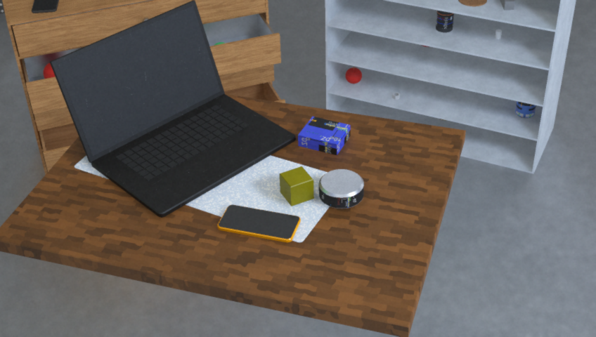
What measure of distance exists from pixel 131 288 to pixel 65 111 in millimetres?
641

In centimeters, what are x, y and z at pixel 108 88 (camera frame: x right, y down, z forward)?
(-38.1, -16.1, 180.2)

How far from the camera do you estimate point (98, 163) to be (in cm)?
179.3

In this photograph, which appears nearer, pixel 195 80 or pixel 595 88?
pixel 195 80

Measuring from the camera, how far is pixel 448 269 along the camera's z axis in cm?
269.0

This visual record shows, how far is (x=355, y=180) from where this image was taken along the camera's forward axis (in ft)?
5.542

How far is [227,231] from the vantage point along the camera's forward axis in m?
1.633

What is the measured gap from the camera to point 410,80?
3.277 metres

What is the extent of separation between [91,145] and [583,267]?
1.589 m

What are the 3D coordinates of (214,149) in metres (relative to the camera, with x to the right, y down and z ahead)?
(-0.171, -0.038, 1.818)

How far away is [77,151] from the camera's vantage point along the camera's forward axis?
1.848m

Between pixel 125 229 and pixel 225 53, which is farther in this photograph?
pixel 225 53

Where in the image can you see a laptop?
(162, 112)

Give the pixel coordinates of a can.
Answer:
(341, 189)

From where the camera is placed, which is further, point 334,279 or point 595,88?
point 595,88

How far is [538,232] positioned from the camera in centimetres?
281.4

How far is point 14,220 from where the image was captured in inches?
66.09

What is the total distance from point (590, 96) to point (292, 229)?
2.156 metres

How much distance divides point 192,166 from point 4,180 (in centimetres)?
155.1
